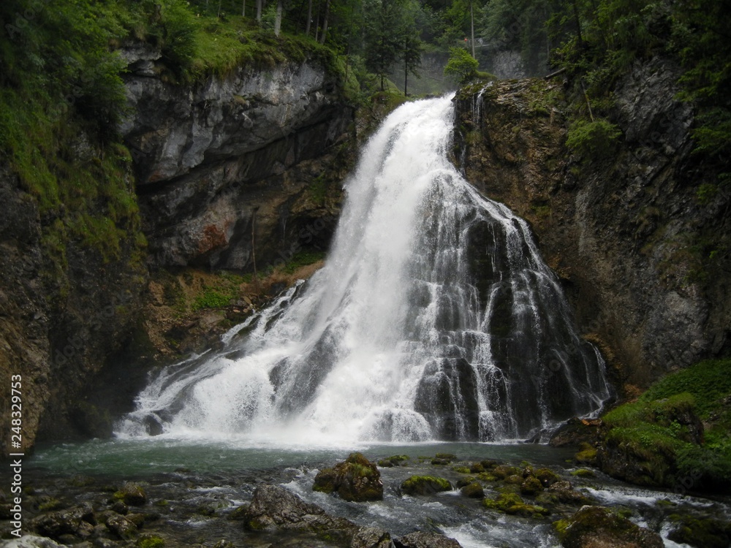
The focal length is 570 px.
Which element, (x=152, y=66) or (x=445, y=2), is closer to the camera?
(x=152, y=66)

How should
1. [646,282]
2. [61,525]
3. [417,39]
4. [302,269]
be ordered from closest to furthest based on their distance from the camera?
[61,525], [646,282], [302,269], [417,39]

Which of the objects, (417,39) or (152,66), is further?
(417,39)

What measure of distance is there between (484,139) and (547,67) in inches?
534

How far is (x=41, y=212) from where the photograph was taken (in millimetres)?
15469

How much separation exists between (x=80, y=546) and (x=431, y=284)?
16926 mm

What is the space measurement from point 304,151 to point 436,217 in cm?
874

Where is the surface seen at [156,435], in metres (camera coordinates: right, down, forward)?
(-6.85, 5.30, 18.78)

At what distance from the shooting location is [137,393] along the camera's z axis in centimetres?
2089

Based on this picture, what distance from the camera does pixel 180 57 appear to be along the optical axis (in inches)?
878

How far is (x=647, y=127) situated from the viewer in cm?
2112

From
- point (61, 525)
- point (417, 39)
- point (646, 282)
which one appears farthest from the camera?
point (417, 39)

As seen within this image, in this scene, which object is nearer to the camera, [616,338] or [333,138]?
[616,338]

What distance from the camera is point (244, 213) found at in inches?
1108

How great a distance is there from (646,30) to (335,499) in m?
20.0

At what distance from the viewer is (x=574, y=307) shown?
22.5 m

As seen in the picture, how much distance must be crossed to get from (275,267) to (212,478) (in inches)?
690

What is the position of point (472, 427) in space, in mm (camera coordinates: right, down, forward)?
(3418, 4912, 18328)

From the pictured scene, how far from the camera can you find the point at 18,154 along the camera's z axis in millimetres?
14734

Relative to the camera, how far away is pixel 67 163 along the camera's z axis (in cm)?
1802

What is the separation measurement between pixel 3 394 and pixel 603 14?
78.3 feet

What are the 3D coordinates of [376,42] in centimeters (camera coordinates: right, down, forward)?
(72, -1478, 3669)

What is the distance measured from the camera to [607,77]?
77.9 ft
